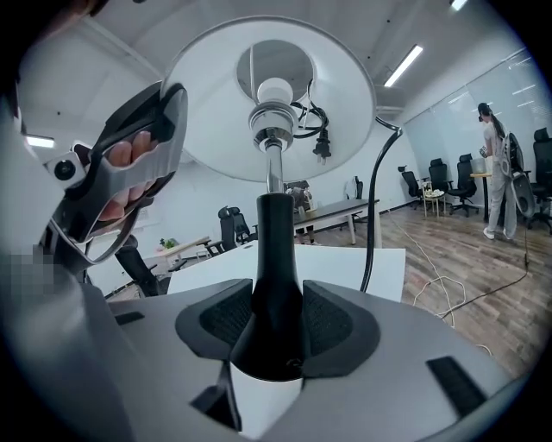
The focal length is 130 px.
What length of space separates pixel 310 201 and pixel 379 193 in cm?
250.1

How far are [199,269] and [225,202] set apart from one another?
3072 millimetres

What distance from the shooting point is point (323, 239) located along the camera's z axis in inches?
107.94

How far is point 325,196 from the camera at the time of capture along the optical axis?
10.439 ft

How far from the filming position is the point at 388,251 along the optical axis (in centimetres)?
32.9

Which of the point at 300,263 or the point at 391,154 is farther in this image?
the point at 391,154

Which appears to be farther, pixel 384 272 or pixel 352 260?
pixel 352 260

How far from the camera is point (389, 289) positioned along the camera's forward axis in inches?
7.95

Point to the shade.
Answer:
(345, 113)

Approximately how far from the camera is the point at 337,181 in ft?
10.19

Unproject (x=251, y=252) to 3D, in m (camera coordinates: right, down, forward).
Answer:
(-0.152, 0.207, 0.743)

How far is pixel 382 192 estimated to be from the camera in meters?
2.95

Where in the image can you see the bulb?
[274, 91]

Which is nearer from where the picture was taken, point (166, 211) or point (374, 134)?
point (374, 134)

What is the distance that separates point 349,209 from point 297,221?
0.59 m

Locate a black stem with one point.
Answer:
(274, 260)

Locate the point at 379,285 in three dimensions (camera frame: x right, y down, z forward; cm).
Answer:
(22.5, 15.1, 22.7)

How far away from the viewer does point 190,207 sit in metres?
3.63

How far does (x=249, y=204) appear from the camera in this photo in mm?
3387

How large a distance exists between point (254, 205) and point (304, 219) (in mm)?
2200
